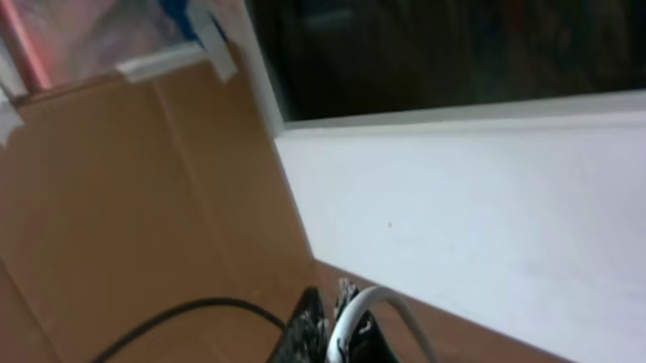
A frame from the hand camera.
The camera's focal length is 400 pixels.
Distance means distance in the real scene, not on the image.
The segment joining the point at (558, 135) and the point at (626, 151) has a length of 6.9 cm.
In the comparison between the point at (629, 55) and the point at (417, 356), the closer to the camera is the point at (629, 55).
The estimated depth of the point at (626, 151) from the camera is 41.9 cm.
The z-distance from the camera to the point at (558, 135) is 46.7 cm.
